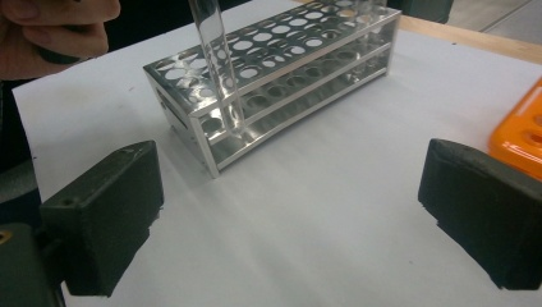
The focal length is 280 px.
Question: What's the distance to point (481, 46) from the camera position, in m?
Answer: Maybe 0.399 meters.

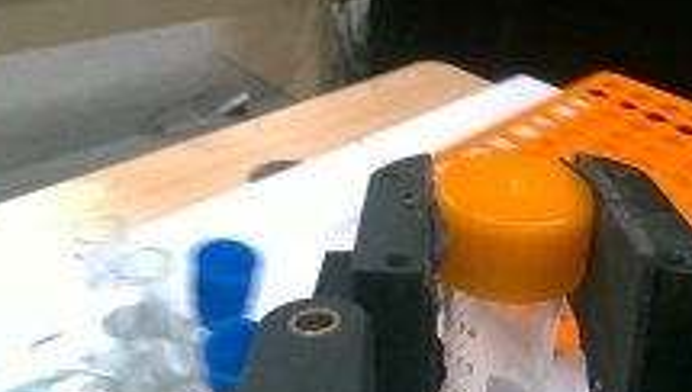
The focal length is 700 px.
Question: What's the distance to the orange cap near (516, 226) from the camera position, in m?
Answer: Maybe 0.094 meters.

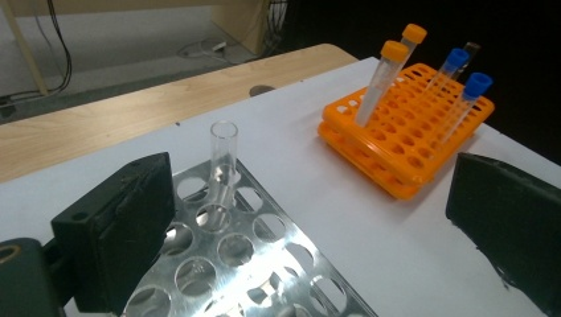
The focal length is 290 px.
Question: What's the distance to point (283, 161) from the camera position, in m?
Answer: Maybe 0.306 meters.

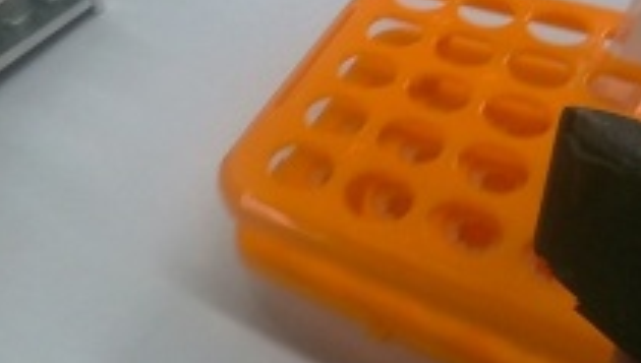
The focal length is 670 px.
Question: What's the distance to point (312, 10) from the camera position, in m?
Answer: Maybe 0.313 meters.

